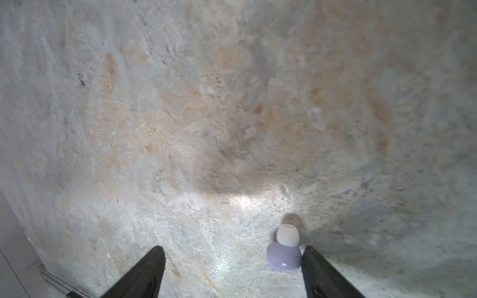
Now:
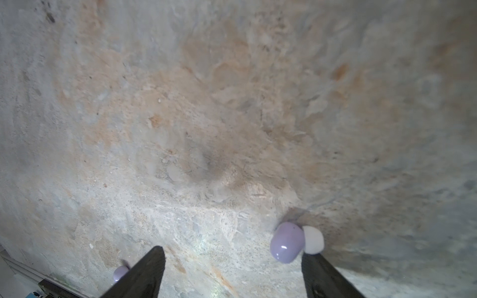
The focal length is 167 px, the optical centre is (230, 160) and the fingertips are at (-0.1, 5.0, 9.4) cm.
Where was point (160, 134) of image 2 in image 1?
[153, 158]
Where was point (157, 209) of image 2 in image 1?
[155, 218]
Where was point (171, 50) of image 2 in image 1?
[155, 100]
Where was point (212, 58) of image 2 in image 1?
[180, 104]
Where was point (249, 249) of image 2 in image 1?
[225, 251]
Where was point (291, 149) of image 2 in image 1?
[240, 164]
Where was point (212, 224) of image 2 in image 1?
[195, 229]
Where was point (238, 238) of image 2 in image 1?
[215, 241]
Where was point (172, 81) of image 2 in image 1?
[157, 120]
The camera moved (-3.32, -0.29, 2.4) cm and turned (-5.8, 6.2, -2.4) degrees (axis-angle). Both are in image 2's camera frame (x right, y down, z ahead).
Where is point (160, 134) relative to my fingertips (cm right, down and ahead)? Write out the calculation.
In image 1: (153, 158)
Lens distortion: small
Without the rotation = (153, 158) rotated by (5.8, -6.2, 2.4) degrees = (130, 137)
Shift in x = 130 − 160 = -30 px
Pixels from centre = 130 − 230 = -100 px
Depth = (focal length × move right − pixels from centre × move ahead) / shift = (167 × (-3.32) − (-100) × 2.4) / (-30) = (-554.44 − (-240)) / (-30) = -314.44 / (-30) = 10.5 cm
Right of the camera = (x − centre x) × depth / focal length = (160 − 230) × 10.5 / 167 = -4.4 cm
Down from the camera = (y − centre y) × depth / focal length = (134 − 160) × 10.5 / 167 = -1.6 cm
From the fingertips = (right, down, depth) − fingertips = (-4.4, -1.6, 10.5) − (-0.1, 5.0, 9.4) = (-4.3, -6.6, 1.1) cm
Between the fingers? no
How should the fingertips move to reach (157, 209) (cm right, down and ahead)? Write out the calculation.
In image 1: (155, 218)
Lens distortion: small
Without the rotation = (155, 218) rotated by (5.8, -6.2, 2.4) degrees = (133, 199)
Shift in x = 133 − 157 = -24 px
Pixels from centre = 133 − 230 = -97 px
Depth = (focal length × move right − pixels from centre × move ahead) / shift = (167 × (-3.32) − (-97) × 2.4) / (-24) = (-554.44 − (-232.8)) / (-24) = -321.64 / (-24) = 13.4 cm
Right of the camera ≈ -5.8 cm
Down from the camera ≈ 3.6 cm
From the fingertips = (right, down, depth) − fingertips = (-5.8, 3.6, 13.4) − (-0.1, 5.0, 9.4) = (-5.7, -1.4, 4.0) cm
Between the fingers? no
